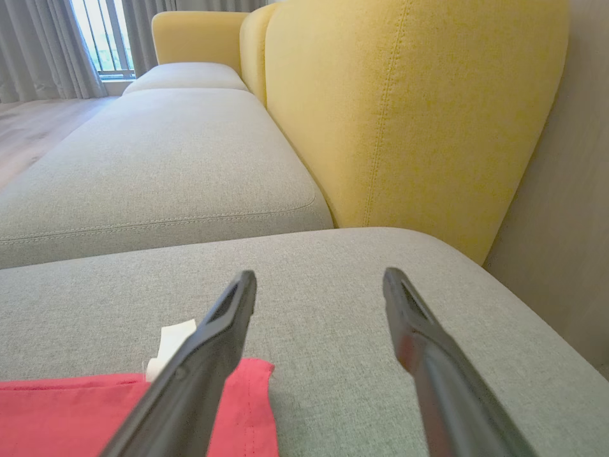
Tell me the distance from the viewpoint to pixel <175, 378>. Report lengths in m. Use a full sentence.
The camera sees pixel <175, 378> at a depth of 0.066 m.
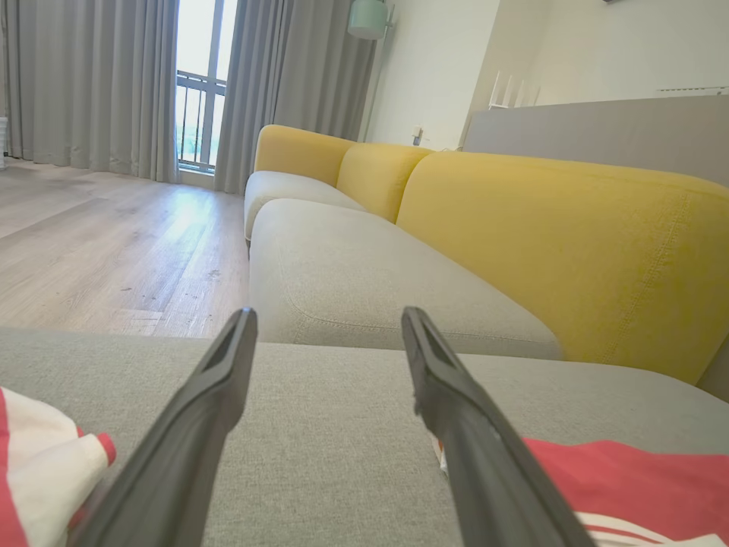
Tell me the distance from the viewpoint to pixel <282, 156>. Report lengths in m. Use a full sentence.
The camera sees pixel <282, 156> at a depth of 2.618 m.
